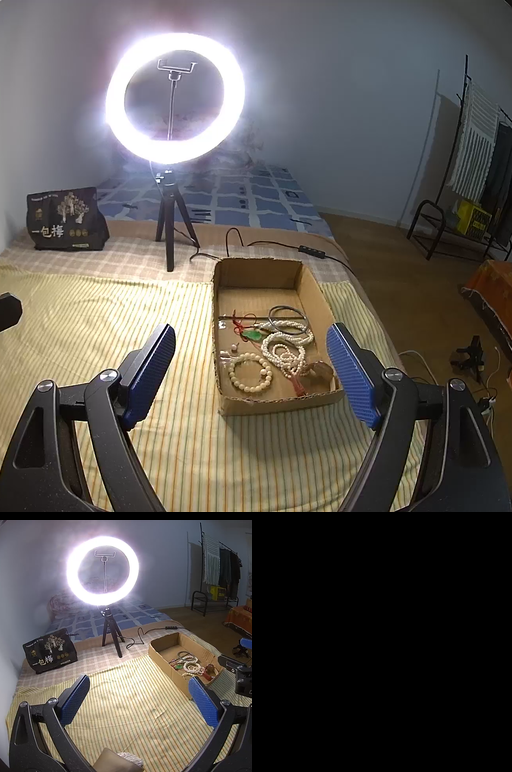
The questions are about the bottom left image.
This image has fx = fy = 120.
Operator: Need depth of the shallow cardboard box at pixel column 167, row 664 from the camera. Answer in meters. Number only.
Robot: 0.342
Operator: How far is the shallow cardboard box at pixel column 167, row 664 away from the point at column 123, row 651 in meters? Number only.
Robot: 0.224
Operator: What's the distance to the point at column 59, row 604 from the camera position in meters? Number only.
Robot: 0.969
Operator: Work out how far the point at column 177, row 636 is from the camera's viewpoint. Answer in meters. Number only.
Robot: 0.486
Operator: Tell me how far into the scene the point at column 123, row 651 sits, measured from the camera. Answer in meters. Number only.
Robot: 0.519
